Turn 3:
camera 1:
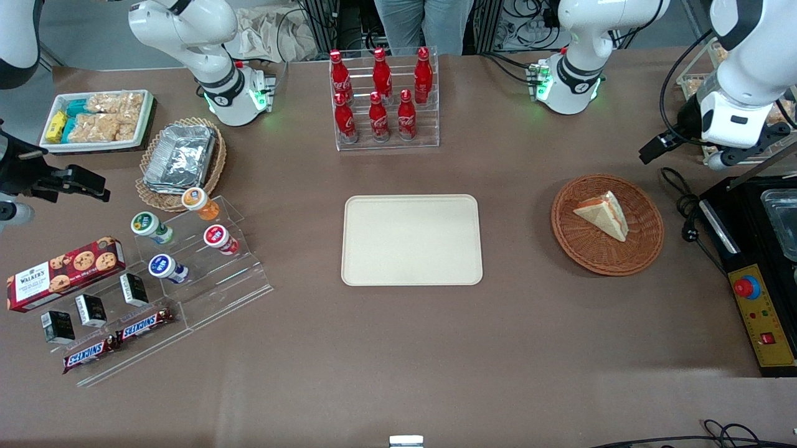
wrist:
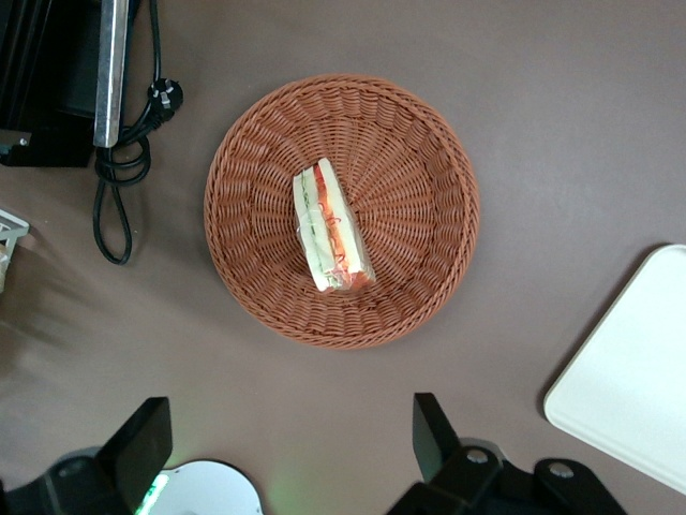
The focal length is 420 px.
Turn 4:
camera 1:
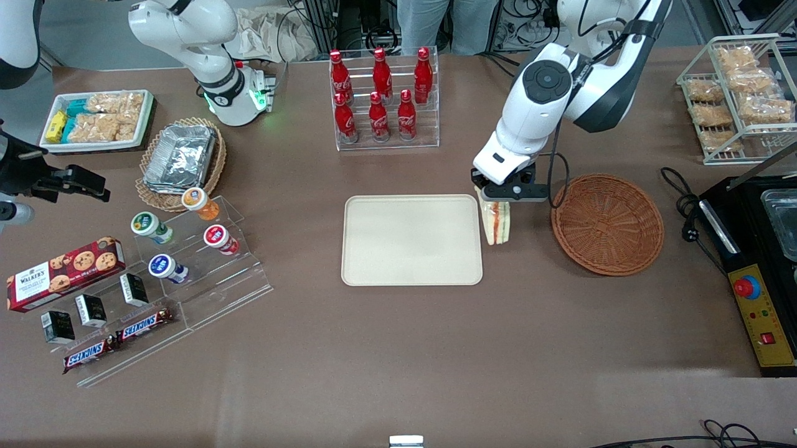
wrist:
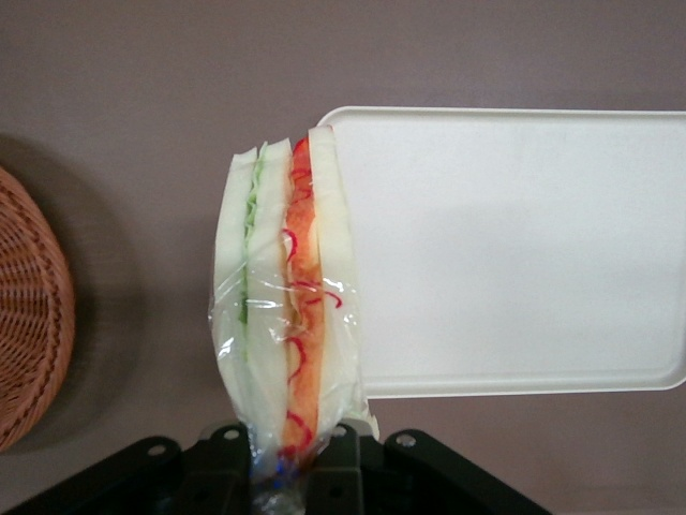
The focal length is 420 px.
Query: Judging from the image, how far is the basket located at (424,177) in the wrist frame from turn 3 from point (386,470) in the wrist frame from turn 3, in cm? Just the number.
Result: 39.8
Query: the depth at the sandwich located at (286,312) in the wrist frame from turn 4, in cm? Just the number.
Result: 13.1
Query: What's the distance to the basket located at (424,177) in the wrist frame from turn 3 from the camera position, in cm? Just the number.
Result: 46.5
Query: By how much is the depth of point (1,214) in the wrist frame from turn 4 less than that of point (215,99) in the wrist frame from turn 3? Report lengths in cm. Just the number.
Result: 12.8
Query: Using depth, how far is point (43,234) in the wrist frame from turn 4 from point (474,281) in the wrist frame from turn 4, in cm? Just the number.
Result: 36.1
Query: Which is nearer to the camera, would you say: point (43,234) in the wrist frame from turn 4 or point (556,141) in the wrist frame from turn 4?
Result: point (43,234) in the wrist frame from turn 4
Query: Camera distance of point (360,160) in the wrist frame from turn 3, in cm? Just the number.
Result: 46.1
